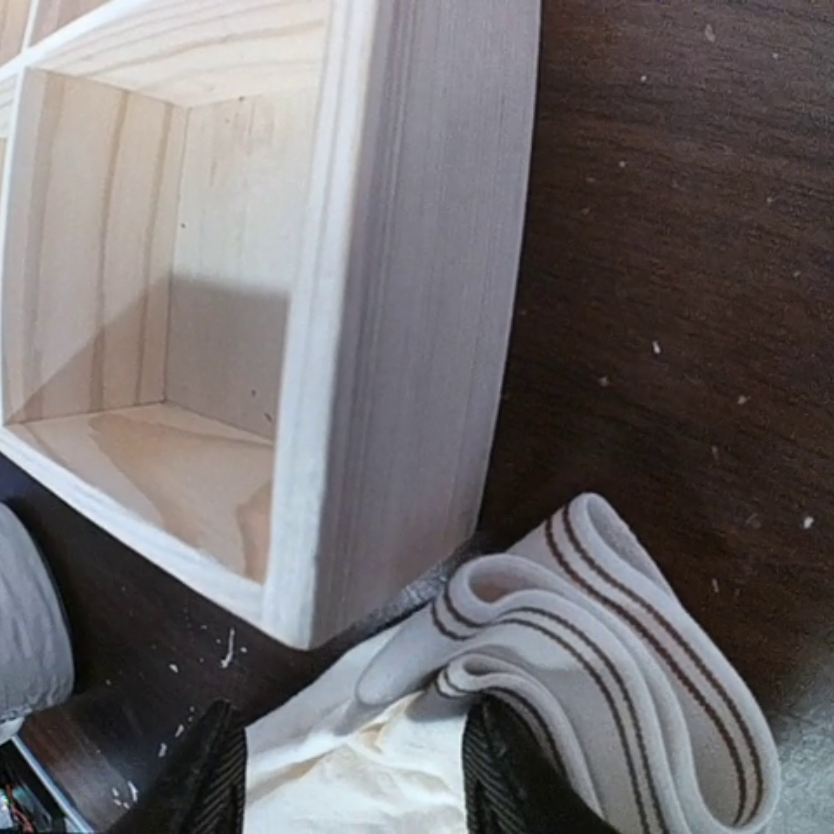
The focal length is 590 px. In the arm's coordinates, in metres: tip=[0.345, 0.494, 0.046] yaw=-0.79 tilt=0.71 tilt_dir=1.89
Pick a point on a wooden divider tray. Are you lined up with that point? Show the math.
Wooden divider tray: at (204, 270)
Where the gripper would land if lowered straight down: (397, 696)
Gap right in the image ≈ -0.060 m
Gap up in the image ≈ 0.085 m
Image right, in the arm's axes = (cos(yaw), sin(yaw)) = (cos(-0.79), sin(-0.79)) = (0.704, -0.710)
Image up, in the arm's axes = (-sin(yaw), cos(yaw)) = (0.710, 0.704)
Move = gap right × image right + gap up × image up = -0.060 × (0.704, -0.710) + 0.085 × (0.710, 0.704) = (0.018, 0.102) m
Target = tip + move = (0.345, 0.494) + (0.018, 0.102) = (0.363, 0.596) m
Distance to move = √(0.018² + 0.102²) = 0.104 m
Lined up (within 0.02 m)? 0.104 ≥ 0.02, so no
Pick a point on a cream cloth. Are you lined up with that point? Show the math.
Cream cloth: at (570, 626)
Where the gripper would land if lowered straight down: (397, 696)
Gap right in the image ≈ 0.030 m
Gap up in the image ≈ 0.020 m
Image right, in the arm's axes = (cos(yaw), sin(yaw)) = (cos(-0.79), sin(-0.79)) = (0.704, -0.710)
Image up, in the arm's axes = (-sin(yaw), cos(yaw)) = (0.710, 0.704)
Move = gap right × image right + gap up × image up = 0.030 × (0.704, -0.710) + 0.020 × (0.710, 0.704) = (0.035, -0.007) m
Target = tip + move = (0.345, 0.494) + (0.035, -0.007) = (0.380, 0.487) m
Distance to move = √(0.035² + (-0.007)²) = 0.036 m
Lined up (within 0.02 m)? 0.036 ≥ 0.02, so no
